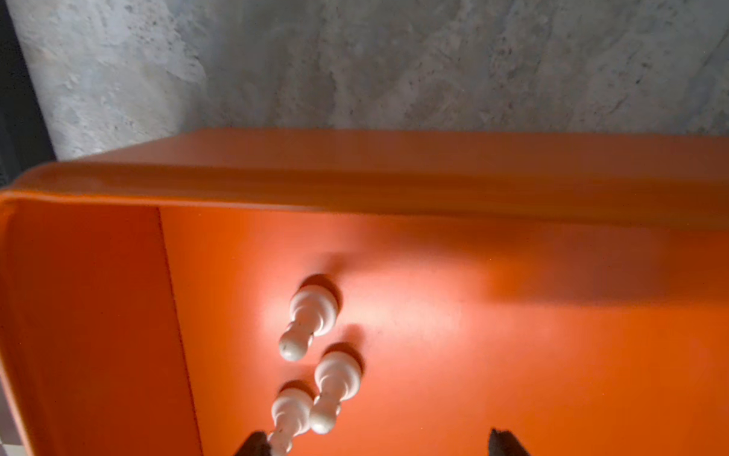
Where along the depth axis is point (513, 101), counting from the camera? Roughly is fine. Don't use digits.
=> eleven centimetres
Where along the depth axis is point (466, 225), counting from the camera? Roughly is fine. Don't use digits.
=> twelve centimetres
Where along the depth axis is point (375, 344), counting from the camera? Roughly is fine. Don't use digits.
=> fourteen centimetres
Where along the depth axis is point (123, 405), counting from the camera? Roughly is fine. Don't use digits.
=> thirteen centimetres
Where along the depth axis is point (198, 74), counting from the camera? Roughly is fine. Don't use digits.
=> twelve centimetres
